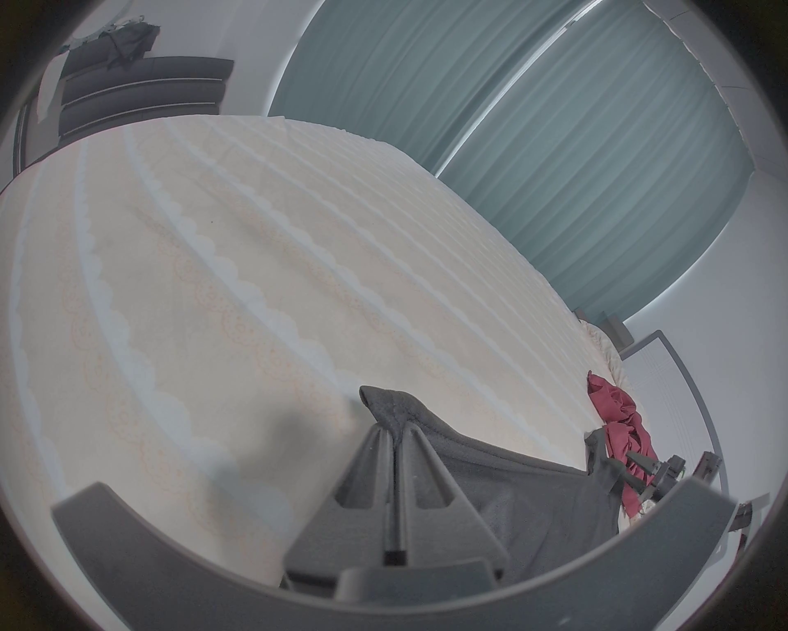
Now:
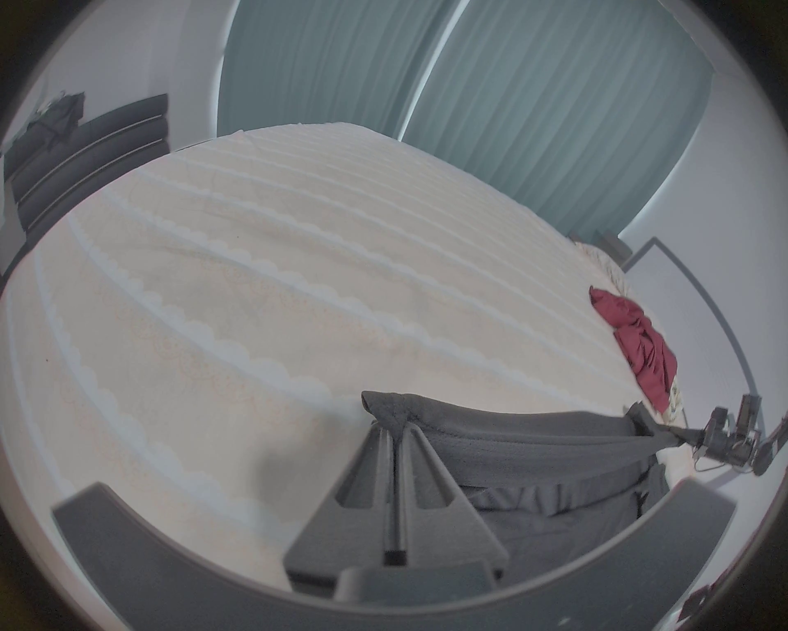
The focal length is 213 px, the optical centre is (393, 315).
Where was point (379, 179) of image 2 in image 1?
[403, 206]
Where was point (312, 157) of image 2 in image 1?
[341, 163]
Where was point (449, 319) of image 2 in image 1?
[434, 398]
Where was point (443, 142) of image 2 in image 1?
[477, 191]
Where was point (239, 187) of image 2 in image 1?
[247, 168]
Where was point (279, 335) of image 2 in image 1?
[200, 369]
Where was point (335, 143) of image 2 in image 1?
[371, 159]
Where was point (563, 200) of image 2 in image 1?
[578, 275]
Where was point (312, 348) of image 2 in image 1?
[235, 400]
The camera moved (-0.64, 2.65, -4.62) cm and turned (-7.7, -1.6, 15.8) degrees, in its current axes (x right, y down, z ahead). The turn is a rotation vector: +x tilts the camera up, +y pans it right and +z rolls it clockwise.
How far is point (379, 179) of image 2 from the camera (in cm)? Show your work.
In image 1: (403, 206)
Lens distortion: too large to triangulate
Estimated depth: about 39.0 cm
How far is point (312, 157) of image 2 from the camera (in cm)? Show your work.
In image 1: (341, 163)
Lens distortion: too large to triangulate
Estimated depth: about 37.0 cm
